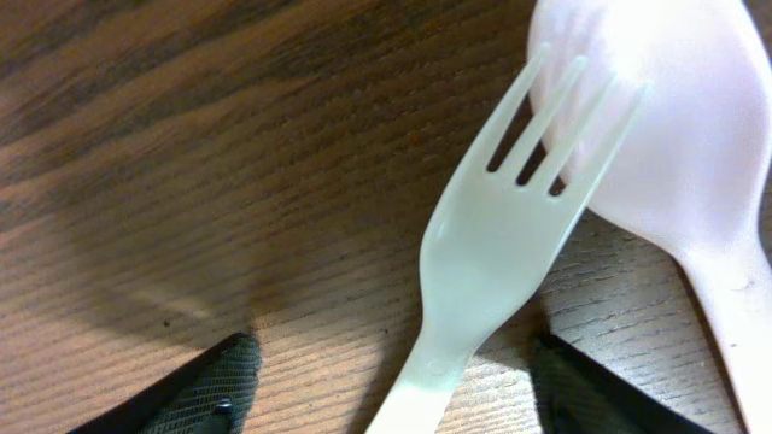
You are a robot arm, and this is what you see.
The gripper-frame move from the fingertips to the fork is 0.024 m right, 0.035 m up and 0.001 m forward.
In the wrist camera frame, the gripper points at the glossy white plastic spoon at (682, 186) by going up.
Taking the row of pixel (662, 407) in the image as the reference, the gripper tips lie above it.
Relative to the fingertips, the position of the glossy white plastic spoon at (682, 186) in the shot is higher.
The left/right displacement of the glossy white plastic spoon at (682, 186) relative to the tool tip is 0.057 m right.
